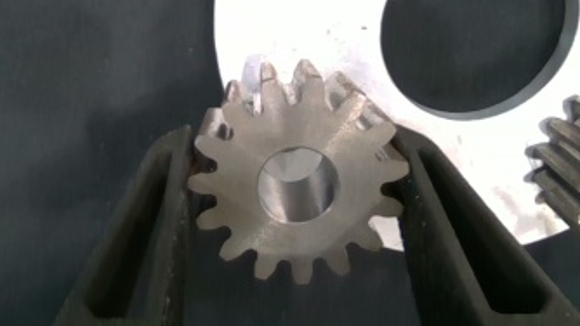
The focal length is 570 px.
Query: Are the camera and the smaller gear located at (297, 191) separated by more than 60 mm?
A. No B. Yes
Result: B
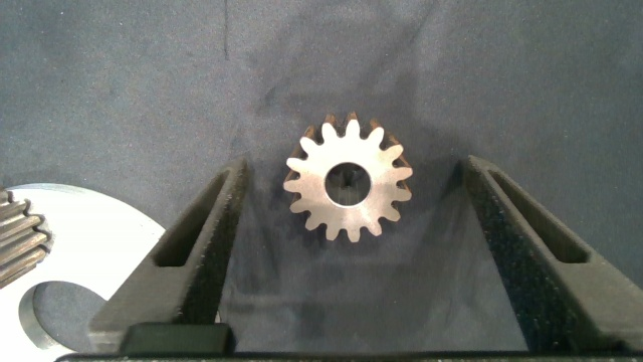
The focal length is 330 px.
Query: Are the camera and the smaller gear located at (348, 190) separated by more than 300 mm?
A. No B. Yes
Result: A
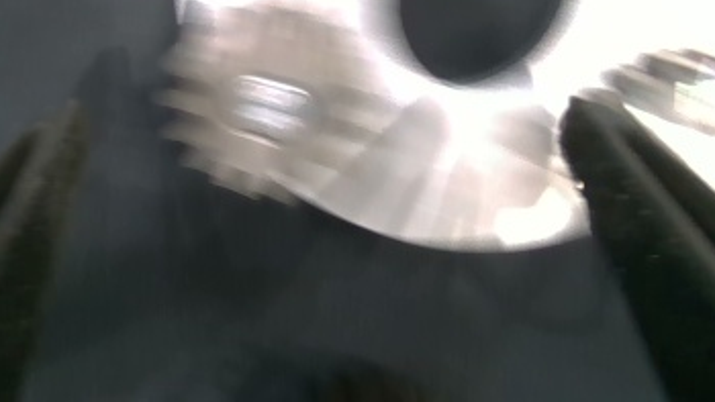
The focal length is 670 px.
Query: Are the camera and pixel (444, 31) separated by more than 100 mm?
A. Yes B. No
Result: A
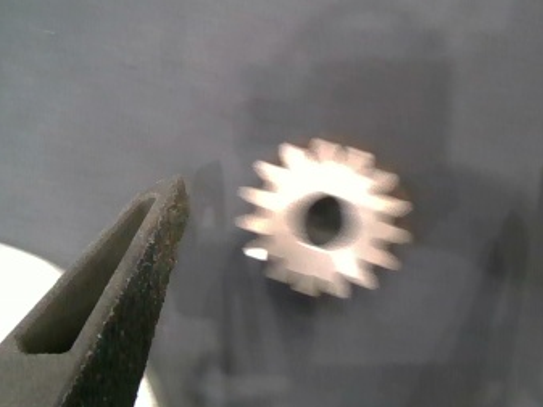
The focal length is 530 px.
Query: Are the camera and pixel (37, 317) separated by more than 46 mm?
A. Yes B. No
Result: A
